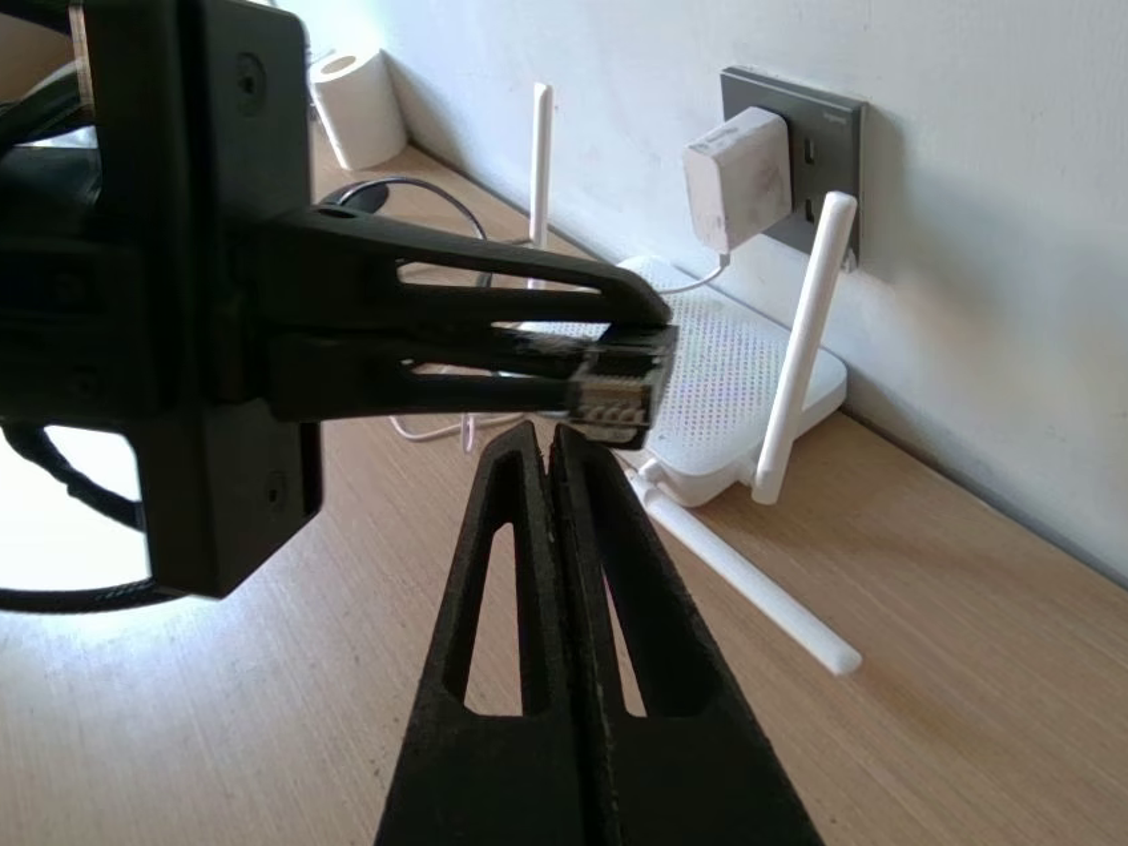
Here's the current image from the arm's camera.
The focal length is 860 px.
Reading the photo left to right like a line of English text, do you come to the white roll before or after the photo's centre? Before
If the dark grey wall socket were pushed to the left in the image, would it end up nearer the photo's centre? Yes
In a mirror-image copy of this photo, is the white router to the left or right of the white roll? Left
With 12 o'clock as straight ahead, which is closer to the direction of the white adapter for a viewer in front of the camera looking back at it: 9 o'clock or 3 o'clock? 9 o'clock
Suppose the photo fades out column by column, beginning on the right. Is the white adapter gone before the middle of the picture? Yes
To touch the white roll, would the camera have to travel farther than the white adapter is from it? Yes
